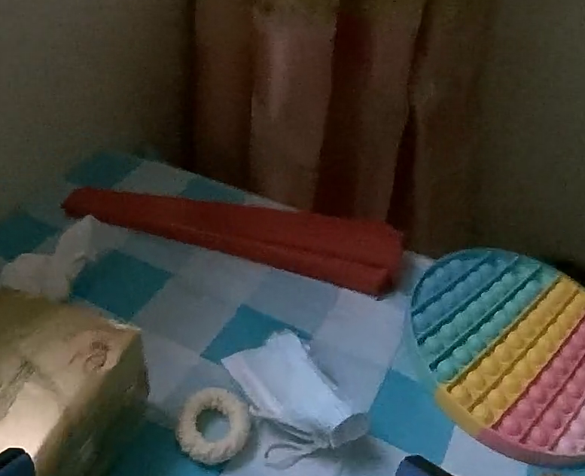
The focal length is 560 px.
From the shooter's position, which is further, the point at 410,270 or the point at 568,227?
the point at 568,227

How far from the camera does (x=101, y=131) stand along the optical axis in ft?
1.689

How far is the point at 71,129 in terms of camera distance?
47.2 centimetres

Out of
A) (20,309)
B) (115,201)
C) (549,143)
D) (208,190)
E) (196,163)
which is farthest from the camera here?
(549,143)

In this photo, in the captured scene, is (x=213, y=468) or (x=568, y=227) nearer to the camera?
(x=213, y=468)

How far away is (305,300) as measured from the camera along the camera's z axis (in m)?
0.391

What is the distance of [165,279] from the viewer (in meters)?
0.389

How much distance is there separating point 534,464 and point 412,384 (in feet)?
0.312

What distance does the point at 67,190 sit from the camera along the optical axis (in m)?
0.464

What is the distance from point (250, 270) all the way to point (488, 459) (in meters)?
0.211

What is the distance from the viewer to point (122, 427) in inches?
10.45

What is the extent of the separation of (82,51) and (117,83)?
0.208ft

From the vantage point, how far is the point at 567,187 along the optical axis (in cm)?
99.6

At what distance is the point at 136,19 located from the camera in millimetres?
503

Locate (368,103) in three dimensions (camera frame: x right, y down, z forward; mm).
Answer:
(79, -139, 565)

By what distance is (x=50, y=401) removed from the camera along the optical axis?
0.227 m

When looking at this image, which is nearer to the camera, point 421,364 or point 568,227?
point 421,364

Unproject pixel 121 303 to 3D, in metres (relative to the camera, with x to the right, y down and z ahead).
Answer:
(-0.115, 0.043, 0.365)

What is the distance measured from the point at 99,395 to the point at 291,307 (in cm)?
17.1

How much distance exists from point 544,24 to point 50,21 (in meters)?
0.818

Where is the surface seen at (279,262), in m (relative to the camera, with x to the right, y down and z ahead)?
(-0.009, 0.018, 0.411)

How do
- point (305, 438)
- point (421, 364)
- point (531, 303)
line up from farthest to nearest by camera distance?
point (531, 303) → point (421, 364) → point (305, 438)

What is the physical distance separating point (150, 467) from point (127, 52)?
0.394 m
